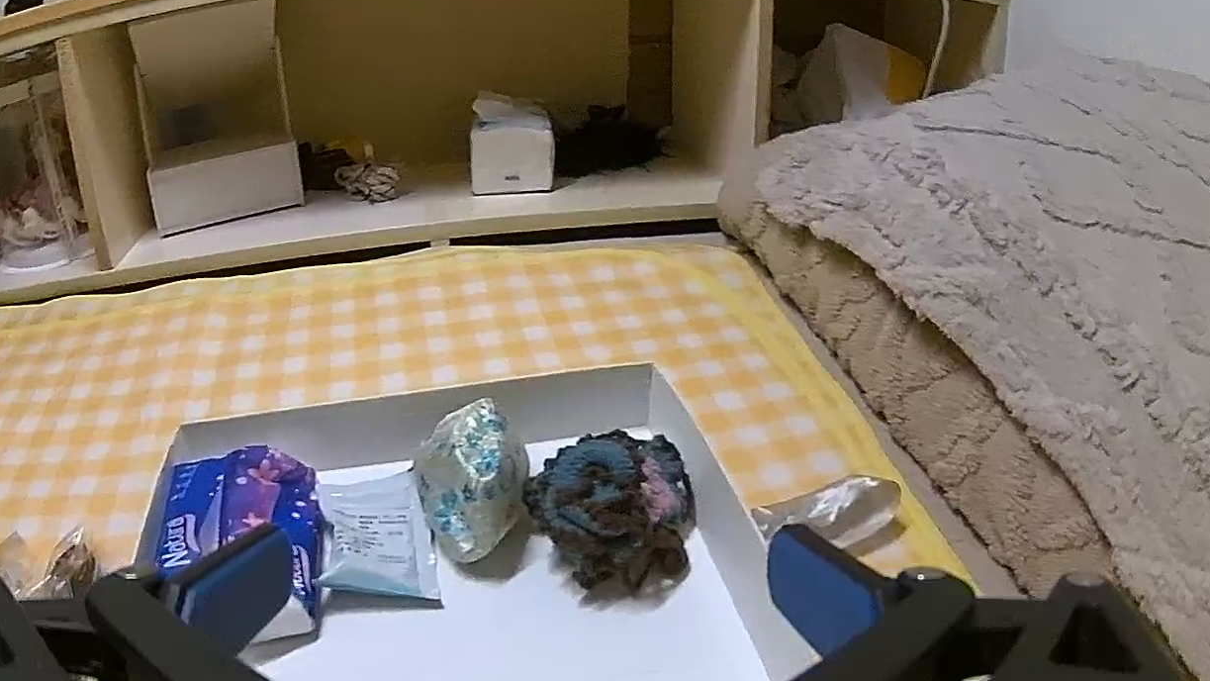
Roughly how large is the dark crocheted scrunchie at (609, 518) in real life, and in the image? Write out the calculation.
True size ≈ 9.0 cm
Edges: (590, 435), (642, 591)
Size in the image = sqrt((642 - 590)^2 + (591 - 435)^2) = 164 px
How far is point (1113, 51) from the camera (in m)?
0.546
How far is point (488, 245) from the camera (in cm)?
72.8
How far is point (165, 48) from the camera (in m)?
0.676
